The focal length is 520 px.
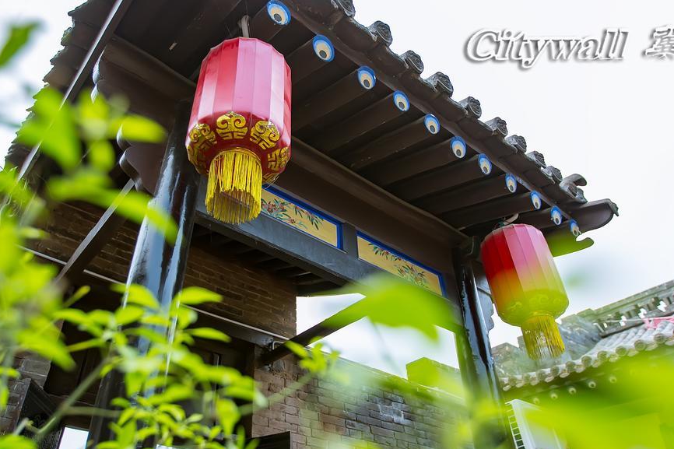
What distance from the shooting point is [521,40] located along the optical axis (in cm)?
450

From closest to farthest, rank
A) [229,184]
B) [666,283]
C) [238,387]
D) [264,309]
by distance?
1. [238,387]
2. [229,184]
3. [264,309]
4. [666,283]

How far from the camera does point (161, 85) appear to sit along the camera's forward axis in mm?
2510

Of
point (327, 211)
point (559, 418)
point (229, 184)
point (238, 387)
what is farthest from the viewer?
point (327, 211)

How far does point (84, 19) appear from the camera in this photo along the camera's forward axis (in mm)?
2318

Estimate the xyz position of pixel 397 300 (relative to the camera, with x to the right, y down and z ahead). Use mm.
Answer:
(58, 74, 518)

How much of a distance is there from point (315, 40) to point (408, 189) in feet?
4.44

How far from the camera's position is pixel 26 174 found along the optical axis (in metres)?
3.02

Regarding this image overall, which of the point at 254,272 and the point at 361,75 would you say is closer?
the point at 361,75

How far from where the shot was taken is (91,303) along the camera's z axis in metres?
3.34

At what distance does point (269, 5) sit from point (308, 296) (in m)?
3.06

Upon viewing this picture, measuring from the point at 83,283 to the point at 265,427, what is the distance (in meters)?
1.70

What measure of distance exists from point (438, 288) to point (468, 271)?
1.09ft

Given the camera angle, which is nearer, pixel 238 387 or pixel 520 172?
pixel 238 387

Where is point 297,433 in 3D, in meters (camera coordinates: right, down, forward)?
(-0.31, 1.63, 4.08)

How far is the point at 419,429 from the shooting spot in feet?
17.0

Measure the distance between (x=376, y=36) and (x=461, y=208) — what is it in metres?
1.46

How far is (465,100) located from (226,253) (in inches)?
89.7

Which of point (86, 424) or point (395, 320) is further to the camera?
point (86, 424)

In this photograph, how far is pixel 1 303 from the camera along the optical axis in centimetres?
54

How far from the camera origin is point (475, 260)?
3.90 meters

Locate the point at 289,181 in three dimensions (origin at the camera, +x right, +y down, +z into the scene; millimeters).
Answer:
(-273, -245, 2974)

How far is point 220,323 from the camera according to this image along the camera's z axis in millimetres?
3851
